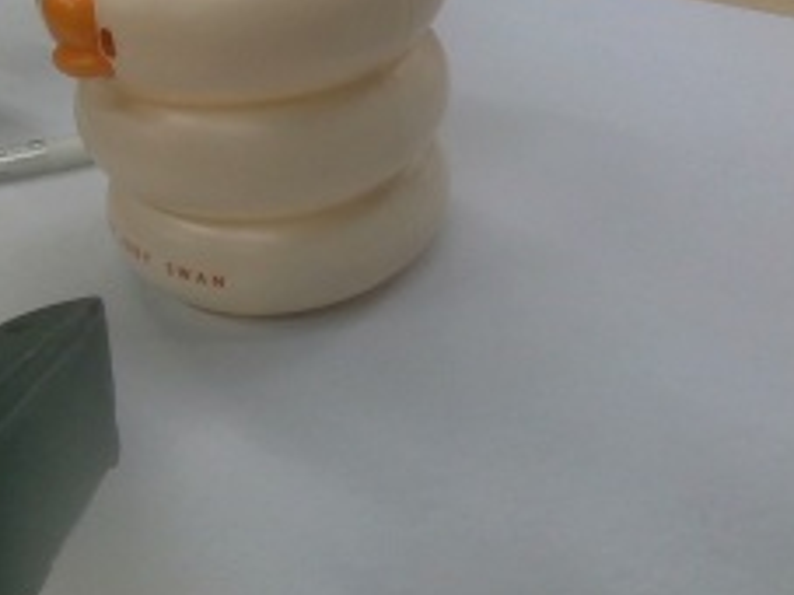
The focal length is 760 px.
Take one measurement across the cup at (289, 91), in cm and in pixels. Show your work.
Physical span ≈ 9.2 cm
Endpoints: (78, 91), (445, 91)
Span in pixels = 445 - 78 = 367 px
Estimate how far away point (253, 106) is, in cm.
17.3
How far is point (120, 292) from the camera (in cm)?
22.5
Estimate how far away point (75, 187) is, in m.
0.273
